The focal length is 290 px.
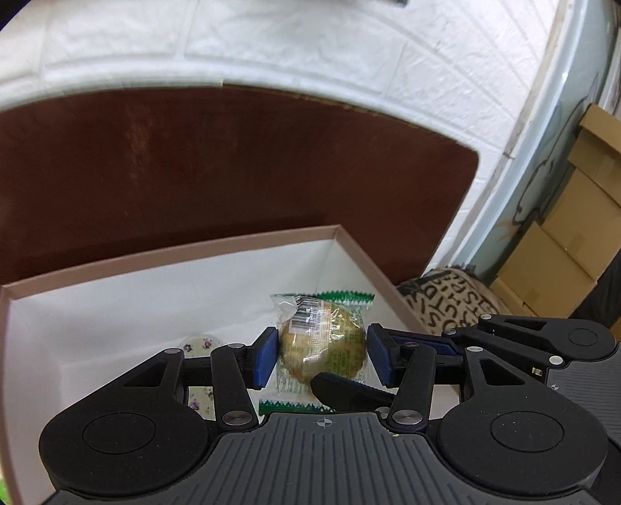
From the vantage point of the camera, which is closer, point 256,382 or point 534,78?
point 256,382

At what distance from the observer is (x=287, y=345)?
13.8cm

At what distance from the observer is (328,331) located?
0.464 feet

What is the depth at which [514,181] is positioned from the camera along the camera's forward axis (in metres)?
0.53

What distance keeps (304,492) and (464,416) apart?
0.04 meters

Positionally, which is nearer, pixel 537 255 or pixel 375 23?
pixel 375 23

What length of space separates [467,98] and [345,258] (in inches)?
11.52

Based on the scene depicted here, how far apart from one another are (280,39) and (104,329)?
0.27 m

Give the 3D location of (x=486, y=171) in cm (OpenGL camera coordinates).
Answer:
(33.2, 18.7, -49.7)

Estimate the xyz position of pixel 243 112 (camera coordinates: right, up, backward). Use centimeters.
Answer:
(-5.0, 9.6, -16.2)

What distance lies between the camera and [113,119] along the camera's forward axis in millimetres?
117

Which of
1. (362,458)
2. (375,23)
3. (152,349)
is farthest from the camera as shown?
(152,349)

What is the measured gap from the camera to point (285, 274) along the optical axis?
275mm

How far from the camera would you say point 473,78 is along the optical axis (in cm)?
29.5

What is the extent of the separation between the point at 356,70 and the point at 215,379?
0.842 feet

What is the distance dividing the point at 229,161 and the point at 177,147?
3.9cm

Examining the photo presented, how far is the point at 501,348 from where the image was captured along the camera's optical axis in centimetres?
11.6

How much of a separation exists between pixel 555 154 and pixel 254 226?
1011mm

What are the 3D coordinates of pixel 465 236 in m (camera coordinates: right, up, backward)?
(0.330, 0.064, -0.607)

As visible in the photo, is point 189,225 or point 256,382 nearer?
point 256,382

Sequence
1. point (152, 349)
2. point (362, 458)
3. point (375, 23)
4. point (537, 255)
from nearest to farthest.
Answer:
point (362, 458) → point (375, 23) → point (152, 349) → point (537, 255)

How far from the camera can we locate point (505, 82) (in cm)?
33.6

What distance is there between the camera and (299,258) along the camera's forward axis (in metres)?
0.27
